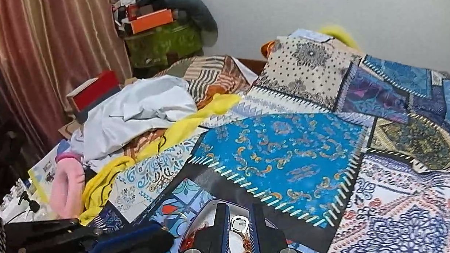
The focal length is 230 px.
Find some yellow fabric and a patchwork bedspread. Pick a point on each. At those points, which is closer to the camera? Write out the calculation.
Yellow fabric: pixel (222, 102), depth ≈ 57.6 cm
Patchwork bedspread: pixel (374, 160), depth ≈ 27.6 cm
Compare the depths: 27.6 < 57.6
Answer: patchwork bedspread
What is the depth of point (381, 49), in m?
1.046
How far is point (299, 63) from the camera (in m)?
0.547
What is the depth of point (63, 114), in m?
1.304
